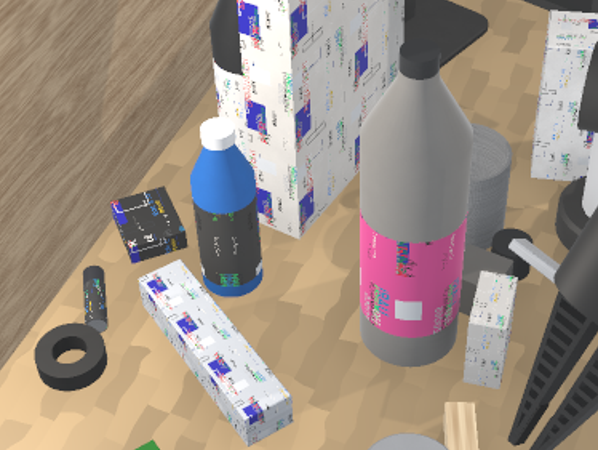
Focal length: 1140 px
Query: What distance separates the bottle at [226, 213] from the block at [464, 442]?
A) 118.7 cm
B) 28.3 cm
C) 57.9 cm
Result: B)
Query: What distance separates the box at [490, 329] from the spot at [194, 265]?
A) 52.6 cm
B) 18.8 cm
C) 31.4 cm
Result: C)
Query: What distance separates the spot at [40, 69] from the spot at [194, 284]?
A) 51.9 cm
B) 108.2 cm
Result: A)
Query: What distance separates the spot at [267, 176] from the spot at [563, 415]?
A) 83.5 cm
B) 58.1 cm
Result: B)
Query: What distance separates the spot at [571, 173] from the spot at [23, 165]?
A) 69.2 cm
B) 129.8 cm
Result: A)
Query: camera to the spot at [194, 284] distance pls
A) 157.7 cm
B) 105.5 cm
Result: B)
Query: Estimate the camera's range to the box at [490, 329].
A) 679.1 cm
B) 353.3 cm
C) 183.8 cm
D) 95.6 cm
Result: D)
